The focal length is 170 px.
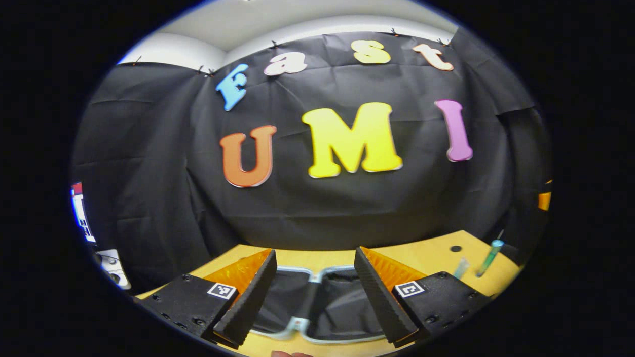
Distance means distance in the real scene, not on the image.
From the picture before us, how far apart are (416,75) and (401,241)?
33.64 inches

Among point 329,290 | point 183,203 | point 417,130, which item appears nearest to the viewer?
point 329,290

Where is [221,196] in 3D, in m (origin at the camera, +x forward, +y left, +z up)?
(0.687, 0.472, -0.100)

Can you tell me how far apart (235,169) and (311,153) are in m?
0.367

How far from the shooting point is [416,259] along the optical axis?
0.398 meters

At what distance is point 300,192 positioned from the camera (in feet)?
1.980

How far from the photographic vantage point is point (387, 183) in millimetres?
538

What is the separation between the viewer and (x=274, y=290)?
305 millimetres

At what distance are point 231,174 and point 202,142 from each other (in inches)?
11.84

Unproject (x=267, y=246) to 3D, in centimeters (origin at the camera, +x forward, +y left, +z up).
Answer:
(65.5, 23.0, -35.4)

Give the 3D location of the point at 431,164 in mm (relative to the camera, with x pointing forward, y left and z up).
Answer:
(495, -428, 61)

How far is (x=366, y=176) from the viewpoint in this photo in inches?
21.82

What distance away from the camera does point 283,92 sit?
63.2 centimetres

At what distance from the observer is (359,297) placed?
0.277 meters

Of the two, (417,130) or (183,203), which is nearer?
(417,130)

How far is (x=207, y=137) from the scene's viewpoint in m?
0.692

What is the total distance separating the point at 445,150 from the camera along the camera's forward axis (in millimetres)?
473

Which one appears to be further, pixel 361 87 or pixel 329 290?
pixel 361 87

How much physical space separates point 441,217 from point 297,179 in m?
0.619

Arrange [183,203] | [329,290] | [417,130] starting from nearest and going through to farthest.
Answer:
[329,290]
[417,130]
[183,203]

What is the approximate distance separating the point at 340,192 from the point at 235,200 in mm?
478

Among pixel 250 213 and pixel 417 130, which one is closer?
pixel 417 130

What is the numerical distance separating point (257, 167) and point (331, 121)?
372 mm
